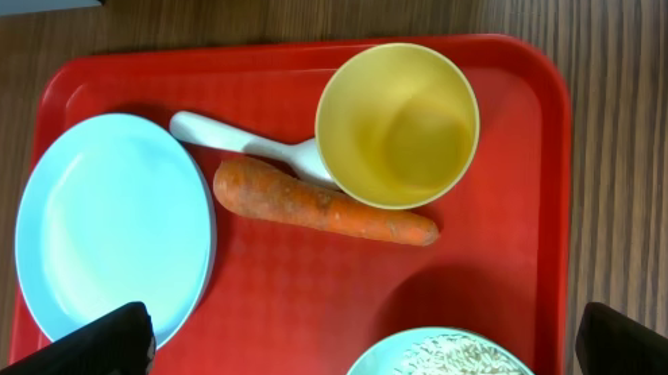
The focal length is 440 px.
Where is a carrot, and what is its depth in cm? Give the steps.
Location: (258, 193)
Endpoints: (214, 176), (422, 245)
Span in the image = √((422 - 214)² + (245 - 176)²) = 219 px
Actual span ≈ 13.7 cm
Depth = focal length × actual span / span in the image = 440 × 13.7 / 219 = 27.5 cm
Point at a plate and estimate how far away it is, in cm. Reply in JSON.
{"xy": [115, 229], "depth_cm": 33.9}
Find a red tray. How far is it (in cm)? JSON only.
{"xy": [312, 292], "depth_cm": 29.3}
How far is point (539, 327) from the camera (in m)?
0.248
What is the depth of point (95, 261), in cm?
34.3
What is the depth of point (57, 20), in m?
0.387
